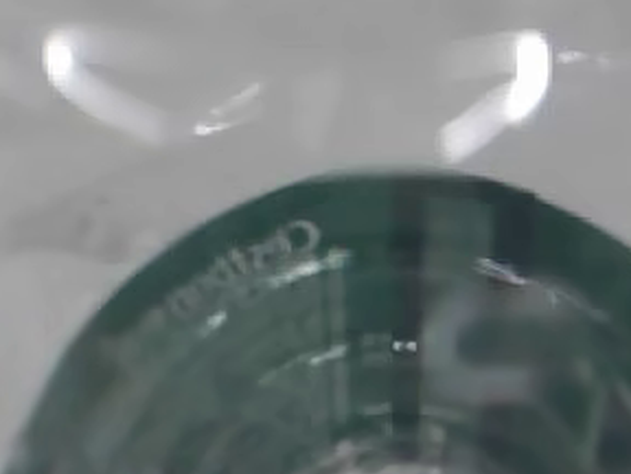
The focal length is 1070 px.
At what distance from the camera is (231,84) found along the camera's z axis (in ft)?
1.301

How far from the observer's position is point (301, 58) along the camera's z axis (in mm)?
393

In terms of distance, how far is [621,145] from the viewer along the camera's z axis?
391 millimetres

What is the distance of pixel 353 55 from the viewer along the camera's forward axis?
0.390 m

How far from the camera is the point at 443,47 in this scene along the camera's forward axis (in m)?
0.385
